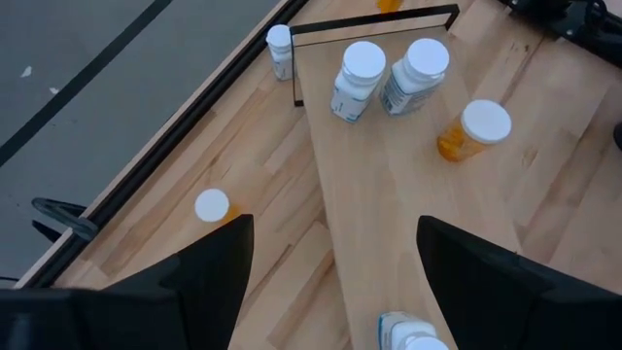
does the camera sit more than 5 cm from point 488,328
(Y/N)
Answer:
Y.
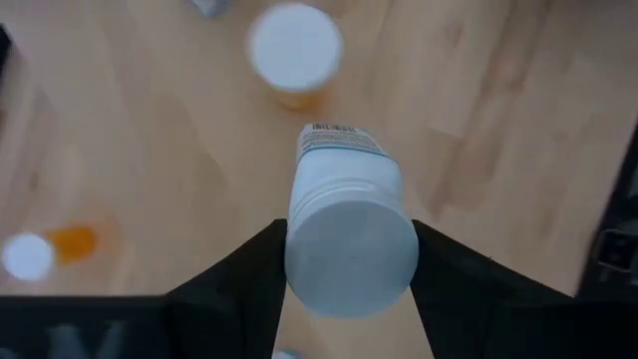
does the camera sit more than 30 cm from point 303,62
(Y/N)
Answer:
N.
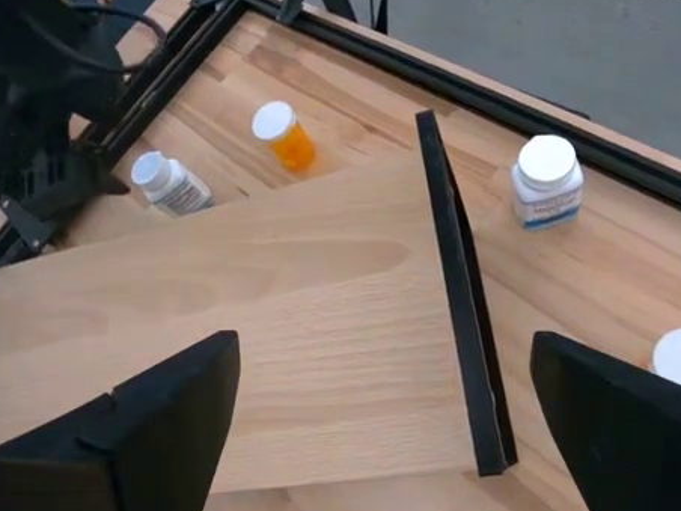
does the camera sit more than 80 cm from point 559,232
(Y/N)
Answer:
N.
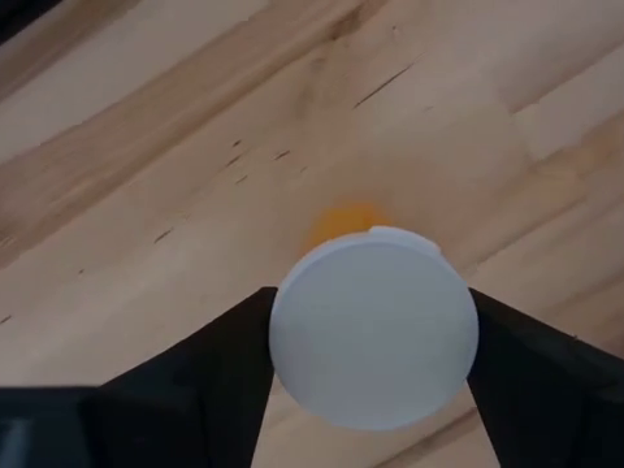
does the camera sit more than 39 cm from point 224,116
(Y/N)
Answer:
N.
